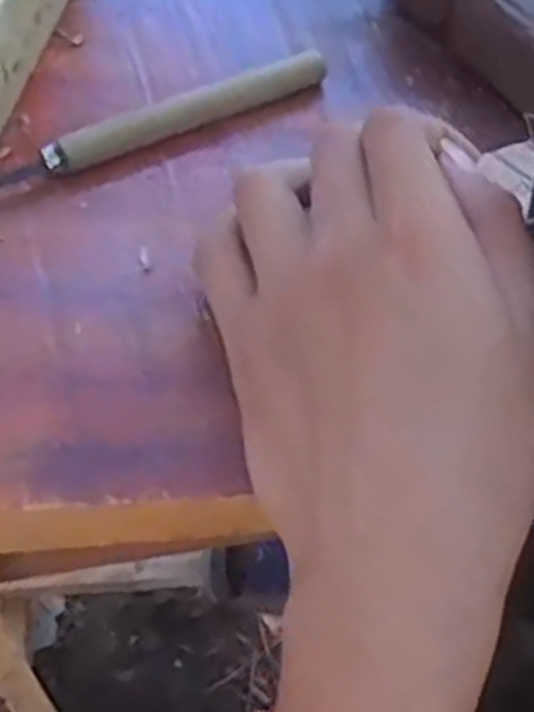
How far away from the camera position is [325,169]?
27.7cm

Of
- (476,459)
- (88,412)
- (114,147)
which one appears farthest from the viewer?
(114,147)

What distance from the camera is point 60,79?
13.76 inches

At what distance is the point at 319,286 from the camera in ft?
0.838

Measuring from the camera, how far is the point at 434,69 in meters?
0.367

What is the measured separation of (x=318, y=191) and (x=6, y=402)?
0.108 meters

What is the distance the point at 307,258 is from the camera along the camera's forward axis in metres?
0.262

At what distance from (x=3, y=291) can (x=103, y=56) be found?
110 millimetres

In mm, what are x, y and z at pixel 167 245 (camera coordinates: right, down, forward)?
(-32, -36, 312)

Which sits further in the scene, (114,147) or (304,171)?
(114,147)

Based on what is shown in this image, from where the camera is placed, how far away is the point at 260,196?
27.8 centimetres

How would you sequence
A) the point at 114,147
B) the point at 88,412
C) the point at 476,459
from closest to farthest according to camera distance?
the point at 476,459 < the point at 88,412 < the point at 114,147

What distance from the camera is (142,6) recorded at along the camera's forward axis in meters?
0.374

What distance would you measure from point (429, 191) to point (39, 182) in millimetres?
139

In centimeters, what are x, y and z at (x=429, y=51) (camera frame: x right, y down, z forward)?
(6.5, -12.1, 37.0)

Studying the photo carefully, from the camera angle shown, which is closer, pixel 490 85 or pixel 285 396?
pixel 285 396

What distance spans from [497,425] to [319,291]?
6.0 cm

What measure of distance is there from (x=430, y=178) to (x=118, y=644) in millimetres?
953

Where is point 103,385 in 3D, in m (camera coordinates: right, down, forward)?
(-0.047, 0.009, 0.283)

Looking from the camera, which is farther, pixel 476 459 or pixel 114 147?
pixel 114 147

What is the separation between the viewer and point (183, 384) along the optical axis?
0.286m

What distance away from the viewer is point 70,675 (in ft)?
3.513

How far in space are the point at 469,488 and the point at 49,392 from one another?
12.5cm
